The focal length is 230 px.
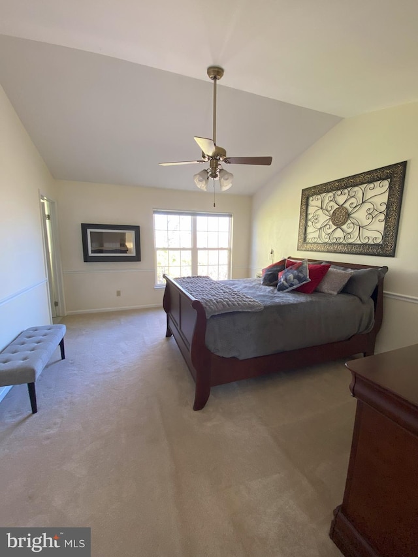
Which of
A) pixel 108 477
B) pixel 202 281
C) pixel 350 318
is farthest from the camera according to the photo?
pixel 202 281

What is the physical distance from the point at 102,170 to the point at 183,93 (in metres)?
1.99

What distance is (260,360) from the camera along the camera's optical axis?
7.00 ft

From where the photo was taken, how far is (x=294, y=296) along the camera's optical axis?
254 cm

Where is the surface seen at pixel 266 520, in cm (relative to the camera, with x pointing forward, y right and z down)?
(116, 29, 122)

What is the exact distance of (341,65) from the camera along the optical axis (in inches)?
72.9

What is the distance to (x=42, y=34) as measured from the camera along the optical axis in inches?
69.4

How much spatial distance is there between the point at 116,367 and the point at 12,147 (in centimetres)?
265

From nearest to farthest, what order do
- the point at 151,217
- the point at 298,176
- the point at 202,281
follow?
1. the point at 202,281
2. the point at 298,176
3. the point at 151,217

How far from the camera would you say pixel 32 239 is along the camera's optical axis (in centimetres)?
295

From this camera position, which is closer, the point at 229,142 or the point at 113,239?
the point at 229,142

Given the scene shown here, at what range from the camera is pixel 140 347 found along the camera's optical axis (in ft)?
9.91

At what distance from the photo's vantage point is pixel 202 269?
17.2 ft

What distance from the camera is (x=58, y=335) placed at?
244 centimetres

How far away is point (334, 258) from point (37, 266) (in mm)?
4083

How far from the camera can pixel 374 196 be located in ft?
8.97

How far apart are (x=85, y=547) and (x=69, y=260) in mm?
4011

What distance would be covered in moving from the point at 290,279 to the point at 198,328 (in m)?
1.55

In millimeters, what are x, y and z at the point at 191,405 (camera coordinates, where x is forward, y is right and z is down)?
(1974, -154, 1087)

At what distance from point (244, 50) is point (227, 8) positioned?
36 centimetres

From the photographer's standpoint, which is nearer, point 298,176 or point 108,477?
point 108,477

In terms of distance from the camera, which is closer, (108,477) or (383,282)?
(108,477)

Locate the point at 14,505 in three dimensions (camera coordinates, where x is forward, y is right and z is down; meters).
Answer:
(1.21, -1.03, 1.20)
